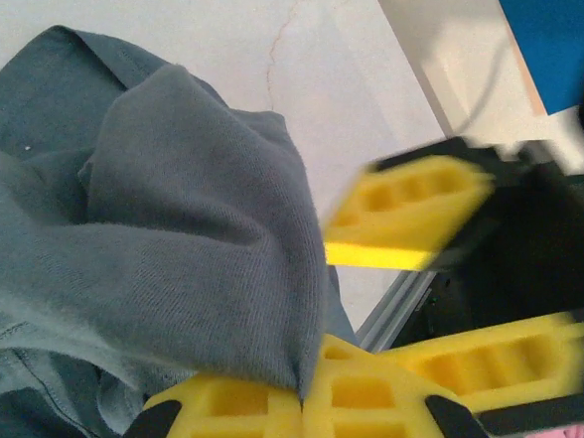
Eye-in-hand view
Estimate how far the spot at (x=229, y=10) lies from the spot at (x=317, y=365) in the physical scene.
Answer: 38.7 cm
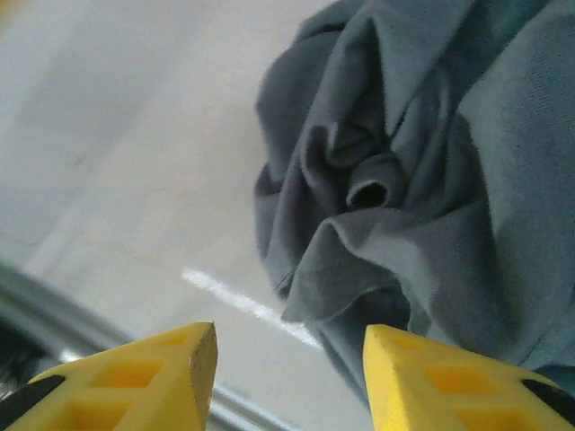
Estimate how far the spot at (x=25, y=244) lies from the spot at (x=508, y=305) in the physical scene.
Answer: 30.3 cm
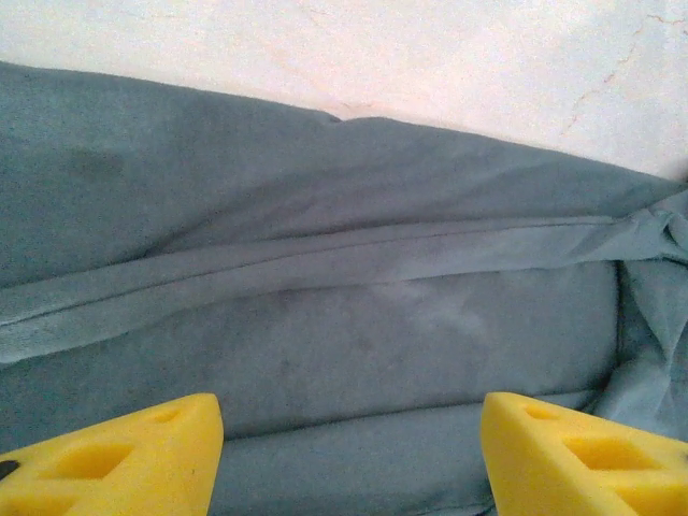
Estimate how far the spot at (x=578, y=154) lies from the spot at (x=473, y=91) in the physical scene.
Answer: 9.9 cm
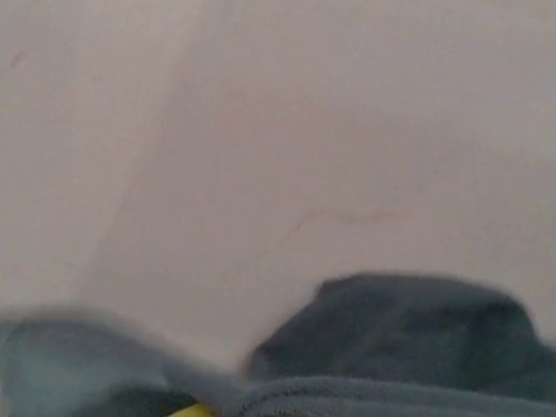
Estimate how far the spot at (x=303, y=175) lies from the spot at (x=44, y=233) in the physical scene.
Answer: 16.8 cm
